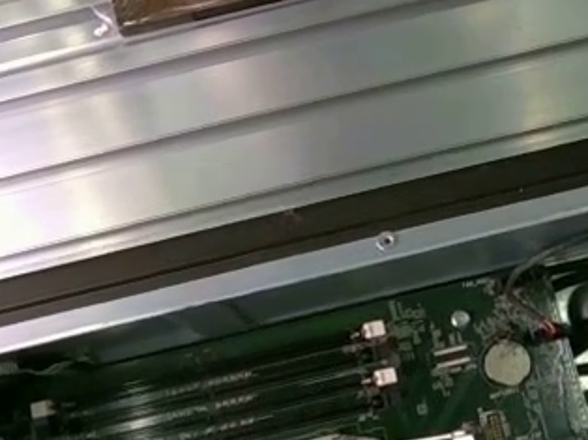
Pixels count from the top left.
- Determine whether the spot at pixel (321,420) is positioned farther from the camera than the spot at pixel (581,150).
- yep
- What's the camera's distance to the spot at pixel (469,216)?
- 19 cm
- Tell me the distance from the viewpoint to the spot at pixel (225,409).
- 32 cm
